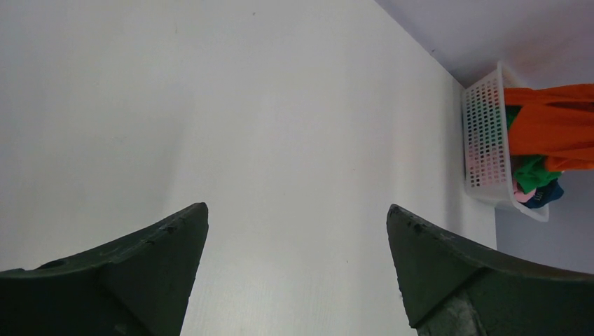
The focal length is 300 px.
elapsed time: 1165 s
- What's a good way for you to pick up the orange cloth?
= Pinch a loose fold of it and lift slowly, so the other cloths don't come out with it.
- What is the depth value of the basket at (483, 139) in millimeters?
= 678
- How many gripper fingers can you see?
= I can see two gripper fingers.
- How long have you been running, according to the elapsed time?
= The elapsed time is 1165 seconds.
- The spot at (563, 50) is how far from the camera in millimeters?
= 665
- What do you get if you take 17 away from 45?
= Taking 17 away from 45 leaves 28.
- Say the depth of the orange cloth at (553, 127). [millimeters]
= 598
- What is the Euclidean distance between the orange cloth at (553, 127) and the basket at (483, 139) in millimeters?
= 122
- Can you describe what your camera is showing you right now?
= I see a mostly empty white surface, with the two dark fingers of my gripper reaching in from the bottom corners. On the right is a white plastic basket with holes in its side, holding cloths in orange, green, pink and dark blue.
